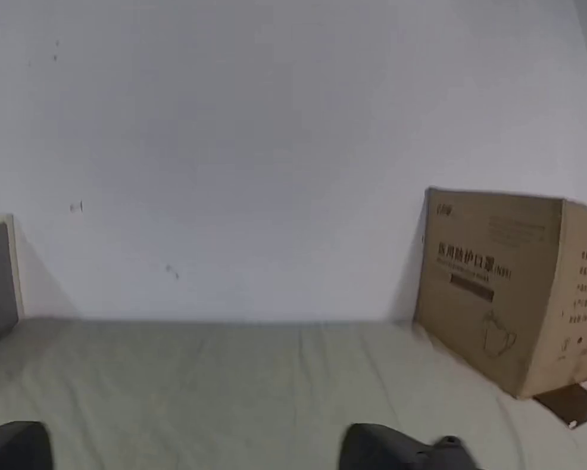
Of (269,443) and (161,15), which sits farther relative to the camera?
(161,15)

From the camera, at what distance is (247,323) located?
1.102 metres

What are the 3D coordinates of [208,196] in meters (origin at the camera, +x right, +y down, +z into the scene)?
(-0.271, -0.128, 1.070)

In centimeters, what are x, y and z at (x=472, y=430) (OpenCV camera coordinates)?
(41.1, 38.5, 59.1)

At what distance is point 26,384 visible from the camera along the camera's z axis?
543 mm

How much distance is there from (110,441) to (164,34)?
1175 millimetres

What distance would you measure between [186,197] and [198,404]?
0.666 m

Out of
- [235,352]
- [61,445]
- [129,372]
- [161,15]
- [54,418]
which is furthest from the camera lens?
[161,15]

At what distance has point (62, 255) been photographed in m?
0.968

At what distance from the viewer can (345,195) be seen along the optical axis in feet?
3.866

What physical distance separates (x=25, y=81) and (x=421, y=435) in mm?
1541

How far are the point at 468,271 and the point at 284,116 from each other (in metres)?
0.765

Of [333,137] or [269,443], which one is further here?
[333,137]

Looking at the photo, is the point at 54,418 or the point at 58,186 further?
the point at 58,186

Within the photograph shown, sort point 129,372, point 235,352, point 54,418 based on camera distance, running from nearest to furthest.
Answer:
point 54,418 < point 129,372 < point 235,352

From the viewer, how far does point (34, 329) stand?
84.1cm

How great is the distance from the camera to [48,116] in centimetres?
90.0

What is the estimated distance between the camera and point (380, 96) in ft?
3.820

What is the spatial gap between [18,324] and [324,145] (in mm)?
1231

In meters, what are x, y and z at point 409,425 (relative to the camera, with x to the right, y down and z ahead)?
(0.261, 0.372, 0.611)

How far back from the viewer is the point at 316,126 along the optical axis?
1.124m

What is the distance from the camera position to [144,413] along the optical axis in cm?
55.1

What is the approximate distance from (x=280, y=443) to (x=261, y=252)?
684mm
